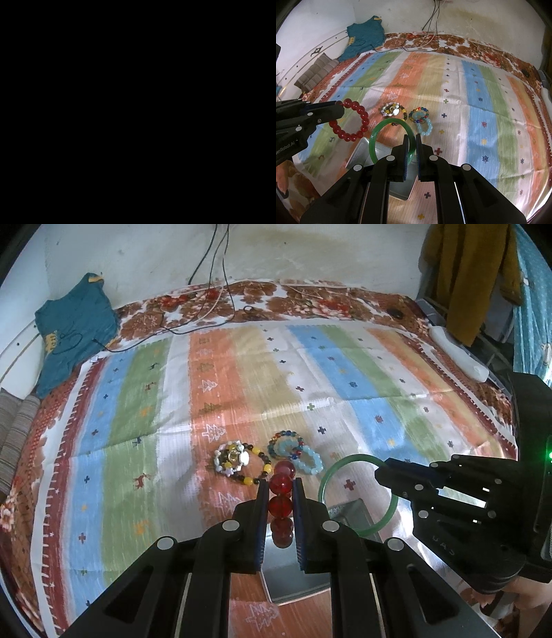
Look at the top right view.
### Tell me the distance from the viewpoint to the shallow metal tray at column 358, row 153. In m, please. Just the number.
0.204

### Which lies at the greater depth: the surface at column 444, row 58 or the surface at column 328, row 124?
surface at column 444, row 58

### Where along the depth axis is the surface at column 489, row 161, counting from the camera? In m, please. Just the number.
0.214

### What is the distance between the surface at column 471, row 89 and the shallow metal tray at column 358, row 153, measured point to point? In m, please. Just the number.
0.446

### Need depth of the surface at column 476, row 144 from the camera. In m, please. Just the number.
0.252

